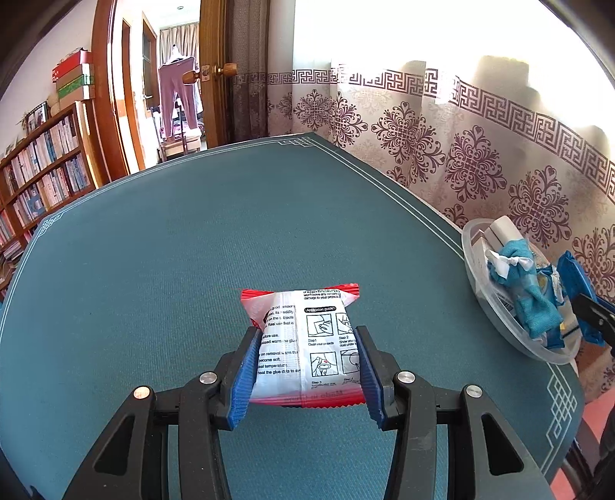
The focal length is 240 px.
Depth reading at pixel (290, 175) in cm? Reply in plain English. That's 36.2 cm.
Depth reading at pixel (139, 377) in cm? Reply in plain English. That's 13.8 cm.
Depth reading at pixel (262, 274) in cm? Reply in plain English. That's 21.8 cm.
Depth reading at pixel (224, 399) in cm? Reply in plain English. That's 6.9 cm.
